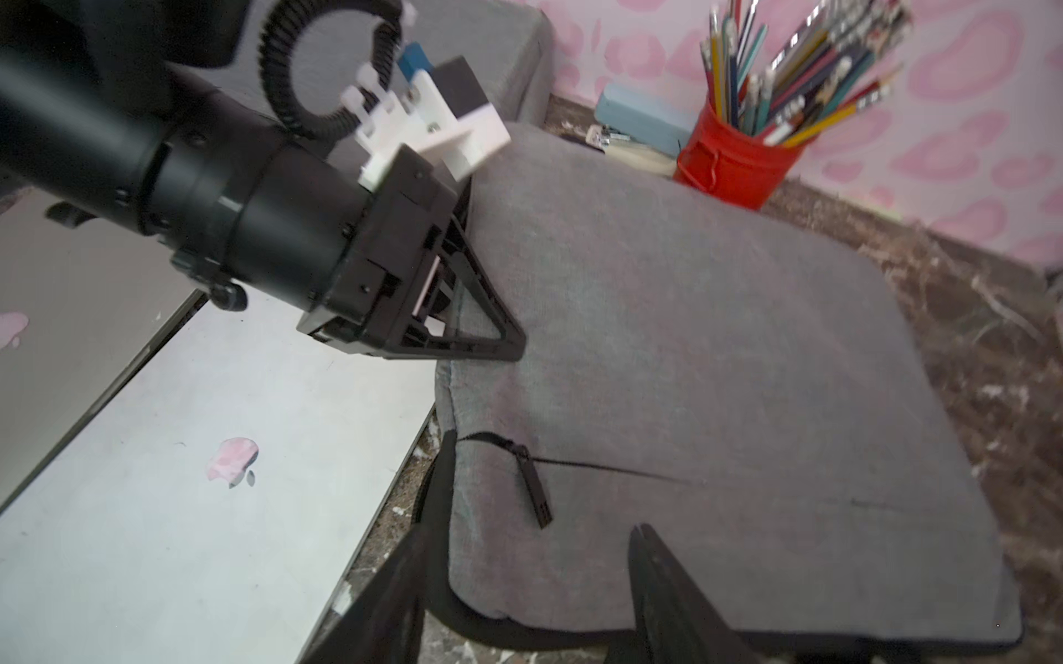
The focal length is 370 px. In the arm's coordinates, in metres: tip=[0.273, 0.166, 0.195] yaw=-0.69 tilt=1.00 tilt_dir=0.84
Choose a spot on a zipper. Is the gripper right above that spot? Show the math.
Zipper: at (526, 462)
Going straight down, the gripper lands at: (518, 555)
Offset right in the image ~ 0.004 m
Offset up in the image ~ 0.038 m
Image right, in the arm's axes = (cos(yaw), sin(yaw)) = (cos(-0.69), sin(-0.69)) = (0.771, -0.637)
Image up, in the arm's axes = (-sin(yaw), cos(yaw)) = (0.637, 0.771)
Move = offset right * image right + offset up * image up = 0.004 * (0.771, -0.637) + 0.038 * (0.637, 0.771) = (0.027, 0.027) m
Goal = tip + move = (0.273, 0.166) + (0.027, 0.027) = (0.300, 0.193) m
Distance to move = sqrt(0.027**2 + 0.027**2) = 0.038 m
Lined up (within 0.02 m)? 0.038 >= 0.02, so no
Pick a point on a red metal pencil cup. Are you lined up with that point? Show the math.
Red metal pencil cup: at (725, 164)
Going straight down, the gripper lands at: (518, 555)
Offset right in the image ~ 0.172 m
Offset up in the image ~ 0.273 m
Image right, in the arm's axes = (cos(yaw), sin(yaw)) = (cos(-0.69), sin(-0.69)) = (0.771, -0.637)
Image up, in the arm's axes = (-sin(yaw), cos(yaw)) = (0.637, 0.771)
Move = offset right * image right + offset up * image up = 0.172 * (0.771, -0.637) + 0.273 * (0.637, 0.771) = (0.307, 0.101) m
Goal = tip + move = (0.273, 0.166) + (0.307, 0.101) = (0.580, 0.267) m
Distance to move = sqrt(0.307**2 + 0.101**2) = 0.323 m
Lined up (within 0.02 m)? 0.323 >= 0.02, so no
